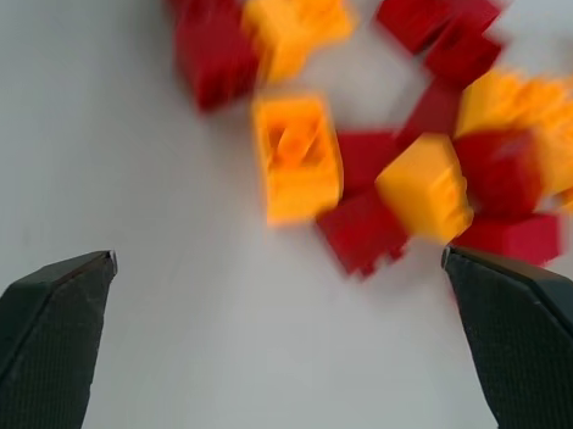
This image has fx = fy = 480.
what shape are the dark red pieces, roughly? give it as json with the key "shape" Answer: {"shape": "cube"}
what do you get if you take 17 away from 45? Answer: 28
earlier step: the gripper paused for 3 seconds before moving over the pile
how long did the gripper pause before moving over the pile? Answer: 3 seconds
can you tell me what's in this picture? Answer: a blurry pile of red and orange-yellow plastic blocks on a plain pale grey surface, with two dark gripper fingers at the bottom edges.
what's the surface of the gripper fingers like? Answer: they're dark with fine ridged lines across them.
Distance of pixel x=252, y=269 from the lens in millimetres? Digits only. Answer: 197
